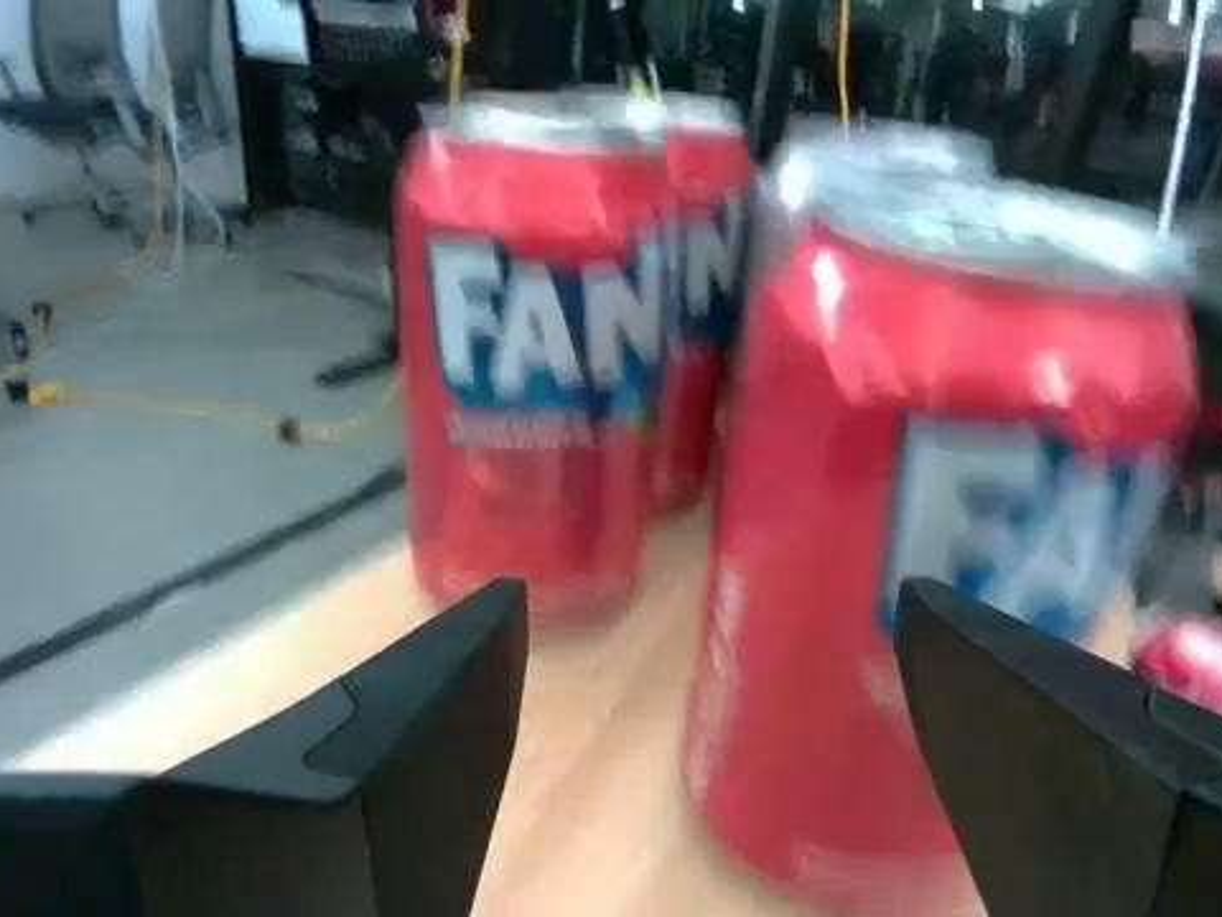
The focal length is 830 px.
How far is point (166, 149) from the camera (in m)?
3.576
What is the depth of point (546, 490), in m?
0.191
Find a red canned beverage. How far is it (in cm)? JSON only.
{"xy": [533, 202], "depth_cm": 16.4}
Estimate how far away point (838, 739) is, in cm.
12.6
